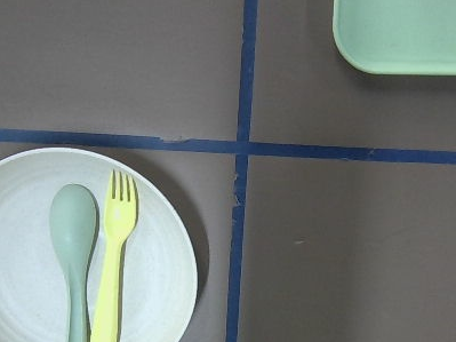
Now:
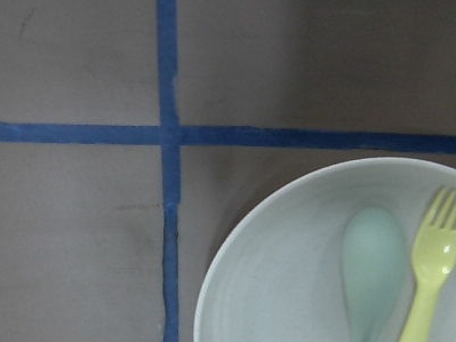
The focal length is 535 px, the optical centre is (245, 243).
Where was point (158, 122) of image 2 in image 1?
out of view
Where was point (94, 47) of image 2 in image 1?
out of view
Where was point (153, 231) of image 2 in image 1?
out of view
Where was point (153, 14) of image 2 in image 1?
out of view
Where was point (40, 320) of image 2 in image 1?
out of view
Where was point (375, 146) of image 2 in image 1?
[73, 142]
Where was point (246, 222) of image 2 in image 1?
out of view
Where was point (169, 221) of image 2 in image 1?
out of view
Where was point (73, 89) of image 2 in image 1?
out of view
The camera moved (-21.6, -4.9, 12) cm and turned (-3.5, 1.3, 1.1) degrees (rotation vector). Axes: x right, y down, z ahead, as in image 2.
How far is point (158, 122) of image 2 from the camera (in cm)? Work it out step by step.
Same point in image 1: out of view, so can't triangulate
Depth by eye ≈ 27.9 cm
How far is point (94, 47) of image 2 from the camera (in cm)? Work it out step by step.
Same point in image 1: out of view, so can't triangulate
Depth by eye ≈ 26.6 cm
